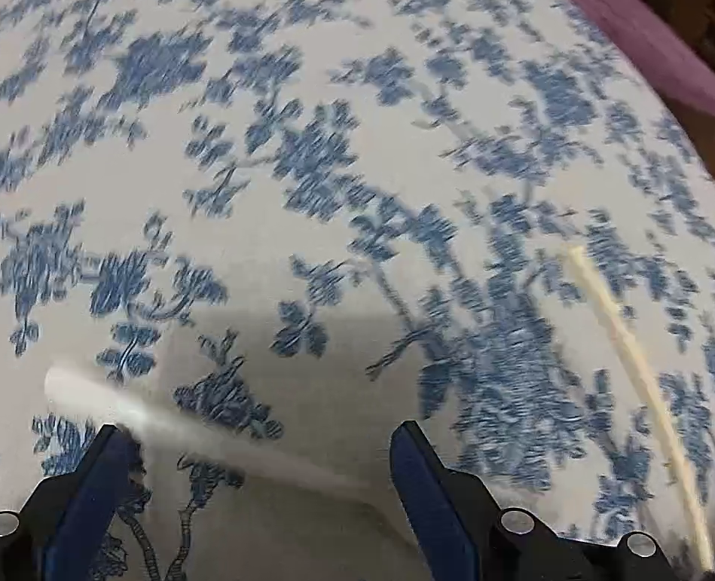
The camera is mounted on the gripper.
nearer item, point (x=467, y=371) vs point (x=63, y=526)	point (x=63, y=526)
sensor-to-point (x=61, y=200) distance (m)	0.15
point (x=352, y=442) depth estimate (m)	0.13
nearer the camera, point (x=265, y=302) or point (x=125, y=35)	point (x=265, y=302)
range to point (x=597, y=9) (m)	0.61
